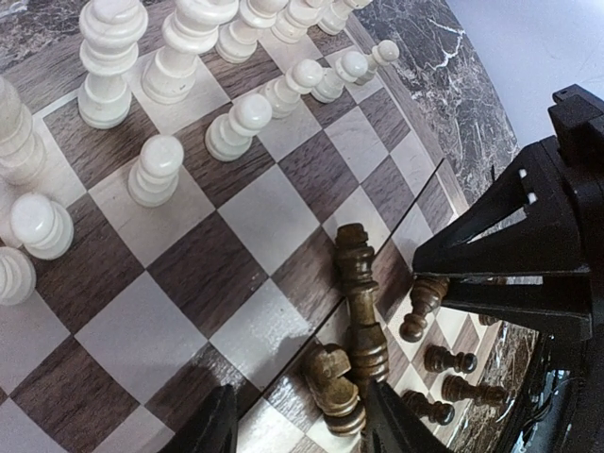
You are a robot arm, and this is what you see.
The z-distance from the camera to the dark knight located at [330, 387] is 104 mm.
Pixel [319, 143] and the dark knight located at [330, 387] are 96 mm apart.
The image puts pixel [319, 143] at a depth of 134 mm.
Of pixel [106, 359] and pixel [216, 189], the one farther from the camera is pixel [216, 189].
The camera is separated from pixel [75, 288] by 78 mm.
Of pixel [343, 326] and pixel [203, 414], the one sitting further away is pixel [343, 326].
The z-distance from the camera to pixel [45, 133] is 77 mm.
